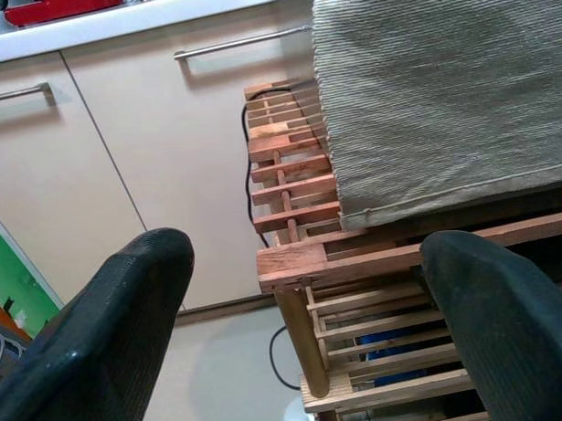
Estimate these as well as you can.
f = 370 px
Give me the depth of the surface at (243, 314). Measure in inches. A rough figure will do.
37 inches
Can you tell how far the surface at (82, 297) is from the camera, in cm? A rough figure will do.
7 centimetres
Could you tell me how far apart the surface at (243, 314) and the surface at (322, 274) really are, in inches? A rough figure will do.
28 inches
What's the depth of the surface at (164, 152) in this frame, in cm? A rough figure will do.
74 centimetres
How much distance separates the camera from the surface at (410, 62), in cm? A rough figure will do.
20 centimetres
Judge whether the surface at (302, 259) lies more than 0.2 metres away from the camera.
yep
